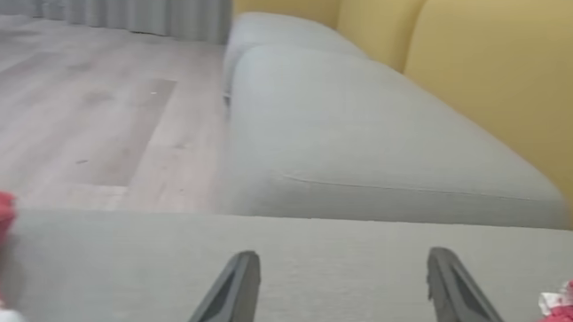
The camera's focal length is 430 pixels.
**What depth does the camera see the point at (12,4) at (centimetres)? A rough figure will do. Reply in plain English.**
The point at (12,4) has a depth from the camera of 347 cm.

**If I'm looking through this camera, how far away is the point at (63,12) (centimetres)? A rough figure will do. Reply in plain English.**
The distance from the camera to the point at (63,12) is 353 cm.

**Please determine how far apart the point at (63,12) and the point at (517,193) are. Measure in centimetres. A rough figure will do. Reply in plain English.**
The vector from the point at (63,12) to the point at (517,193) has a length of 366 cm.

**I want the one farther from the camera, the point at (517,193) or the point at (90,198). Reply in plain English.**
Comparing the point at (90,198) and the point at (517,193), the more distant object is the point at (90,198).

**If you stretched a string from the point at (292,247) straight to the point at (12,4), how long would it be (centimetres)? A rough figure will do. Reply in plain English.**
Straight-line distance, the point at (292,247) to the point at (12,4): 385 cm.

